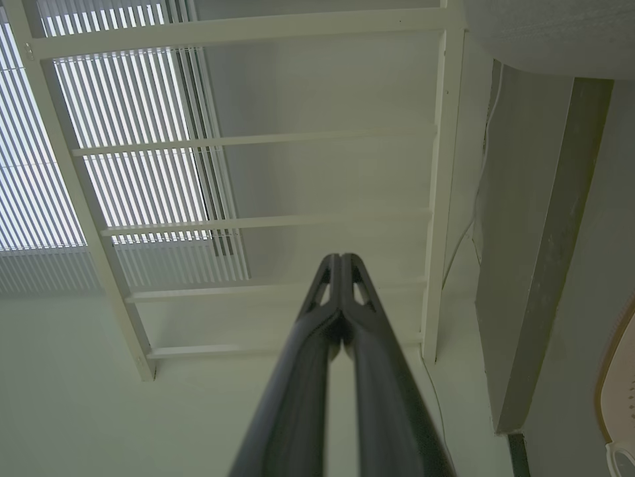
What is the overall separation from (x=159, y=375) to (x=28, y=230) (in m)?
0.651

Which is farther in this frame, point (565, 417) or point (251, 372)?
point (251, 372)

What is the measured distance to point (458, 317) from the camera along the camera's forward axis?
3.313ft

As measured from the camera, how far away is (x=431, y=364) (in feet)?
3.172

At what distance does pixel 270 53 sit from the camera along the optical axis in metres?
0.843

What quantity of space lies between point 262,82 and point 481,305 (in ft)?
2.779

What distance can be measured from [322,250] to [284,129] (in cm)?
38.2

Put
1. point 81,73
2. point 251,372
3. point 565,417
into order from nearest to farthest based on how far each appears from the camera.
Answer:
point 565,417 → point 81,73 → point 251,372

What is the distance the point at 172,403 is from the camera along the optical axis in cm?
100.0

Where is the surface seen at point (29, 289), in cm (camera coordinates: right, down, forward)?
(-102.4, 18.0, 116.0)

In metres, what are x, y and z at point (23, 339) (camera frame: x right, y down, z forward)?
(-0.979, 0.336, 1.082)

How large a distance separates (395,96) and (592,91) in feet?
1.509

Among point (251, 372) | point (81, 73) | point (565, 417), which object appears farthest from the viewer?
point (251, 372)

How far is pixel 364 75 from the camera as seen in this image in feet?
2.834

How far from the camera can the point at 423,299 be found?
3.021ft

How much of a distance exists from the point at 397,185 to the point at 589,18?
0.738 m

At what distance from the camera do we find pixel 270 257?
3.490 feet

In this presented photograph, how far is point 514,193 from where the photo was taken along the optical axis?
2.213 ft

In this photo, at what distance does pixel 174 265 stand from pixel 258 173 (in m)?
0.411

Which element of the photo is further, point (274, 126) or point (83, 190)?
point (274, 126)

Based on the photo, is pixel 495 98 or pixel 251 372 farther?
pixel 251 372

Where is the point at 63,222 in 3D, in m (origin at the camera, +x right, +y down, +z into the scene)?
(-0.821, -0.052, 1.061)

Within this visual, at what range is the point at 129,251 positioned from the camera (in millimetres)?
1038
